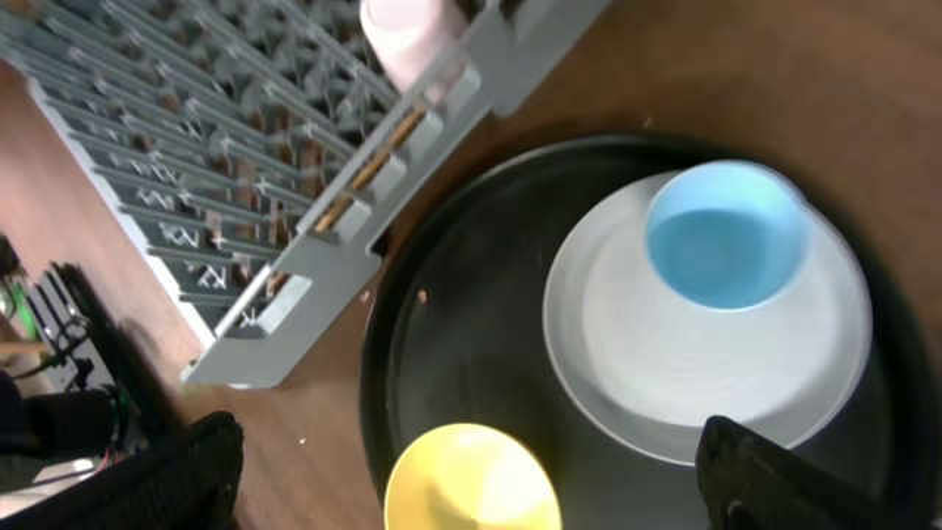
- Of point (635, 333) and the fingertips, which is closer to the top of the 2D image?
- Point (635, 333).
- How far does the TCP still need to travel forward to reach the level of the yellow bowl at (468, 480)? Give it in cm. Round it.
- 18 centimeters.
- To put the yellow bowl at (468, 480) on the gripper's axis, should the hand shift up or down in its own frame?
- Down.
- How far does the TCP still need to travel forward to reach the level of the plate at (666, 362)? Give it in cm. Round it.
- 19 centimeters.
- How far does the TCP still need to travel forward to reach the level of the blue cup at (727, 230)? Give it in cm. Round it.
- 19 centimeters.
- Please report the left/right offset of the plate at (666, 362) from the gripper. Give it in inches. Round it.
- Right by 5 inches.
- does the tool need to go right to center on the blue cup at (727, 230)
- Yes.
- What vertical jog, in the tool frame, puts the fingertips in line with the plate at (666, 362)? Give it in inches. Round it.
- Down by 5 inches.
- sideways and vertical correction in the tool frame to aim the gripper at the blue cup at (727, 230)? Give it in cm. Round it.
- Right by 15 centimeters / down by 3 centimeters.
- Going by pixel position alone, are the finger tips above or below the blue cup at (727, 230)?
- Below.
